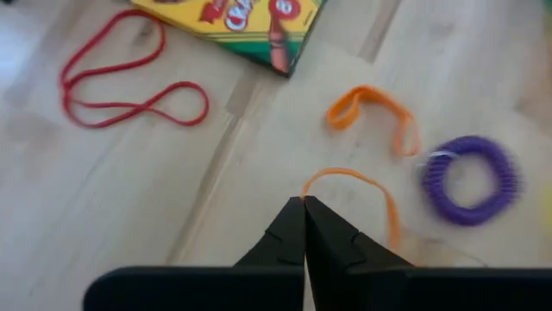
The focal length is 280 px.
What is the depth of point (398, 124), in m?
0.162
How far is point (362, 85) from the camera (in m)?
0.164
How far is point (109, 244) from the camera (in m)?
0.143
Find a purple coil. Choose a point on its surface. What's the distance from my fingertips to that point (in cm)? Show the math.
Where the fingertips would meet: at (304, 207), depth ~ 11.0 cm
Purple coil: at (468, 145), depth ~ 15.8 cm
Ahead = object depth - fingertip depth = 15.8 - 11.0 = 4.8 cm
Right of the fingertips ~ 9.8 cm
Down from the fingertips ~ -2.6 cm
Distance = sqrt(ahead**2 + right**2 + down**2) = sqrt(4.8**2 + 9.8**2 + (-2.6)**2) = 11.2 cm
